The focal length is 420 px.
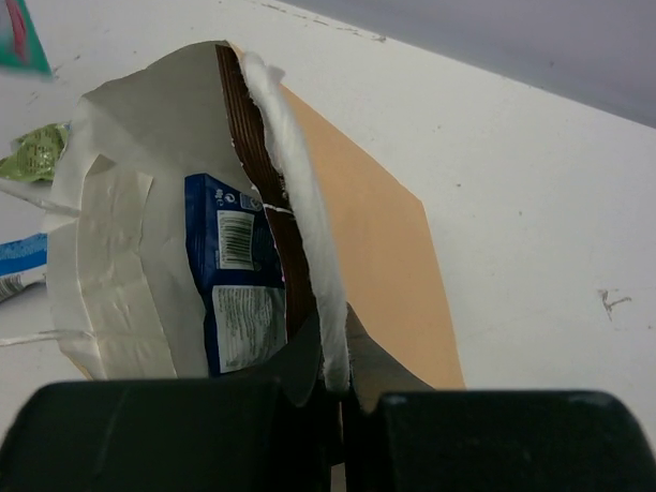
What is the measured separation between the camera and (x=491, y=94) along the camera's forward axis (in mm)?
537

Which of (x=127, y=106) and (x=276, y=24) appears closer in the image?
(x=127, y=106)

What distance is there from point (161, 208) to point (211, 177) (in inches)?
1.53

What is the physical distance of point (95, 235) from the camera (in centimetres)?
24.7

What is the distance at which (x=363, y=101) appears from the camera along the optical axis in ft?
1.729

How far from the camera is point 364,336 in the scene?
0.109 metres

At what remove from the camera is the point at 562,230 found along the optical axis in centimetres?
46.5

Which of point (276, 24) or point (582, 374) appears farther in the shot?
point (276, 24)

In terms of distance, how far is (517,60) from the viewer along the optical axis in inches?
22.08

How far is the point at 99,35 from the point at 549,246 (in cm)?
61.9

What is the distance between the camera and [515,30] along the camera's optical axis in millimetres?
535

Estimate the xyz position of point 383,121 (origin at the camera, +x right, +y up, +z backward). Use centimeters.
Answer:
(6.8, 15.2, -51.6)

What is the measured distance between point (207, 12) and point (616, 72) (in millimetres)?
546

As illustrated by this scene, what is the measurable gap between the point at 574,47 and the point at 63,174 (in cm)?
58.1

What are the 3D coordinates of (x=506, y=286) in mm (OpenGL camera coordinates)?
(188, -43, -438)

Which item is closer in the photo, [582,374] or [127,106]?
[127,106]

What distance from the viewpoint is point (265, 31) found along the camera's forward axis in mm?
569

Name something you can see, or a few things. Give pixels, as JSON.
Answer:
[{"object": "blue packet", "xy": [239, 278]}, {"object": "dark brown packet", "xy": [269, 170]}]
